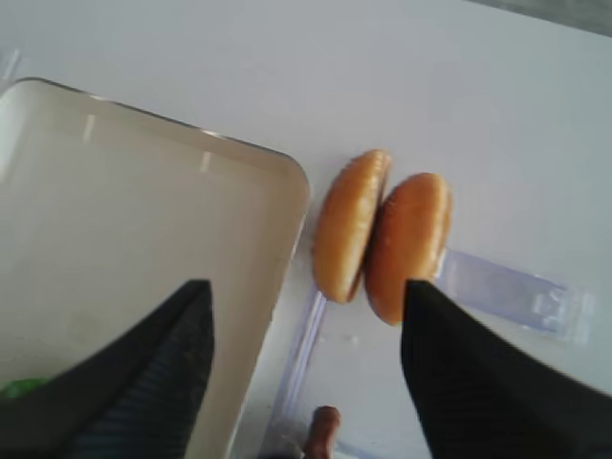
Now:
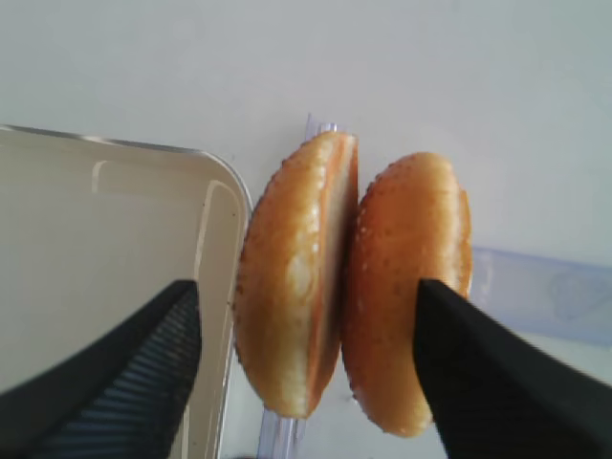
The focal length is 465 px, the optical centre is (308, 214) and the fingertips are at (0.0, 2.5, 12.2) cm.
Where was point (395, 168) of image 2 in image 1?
[409, 181]
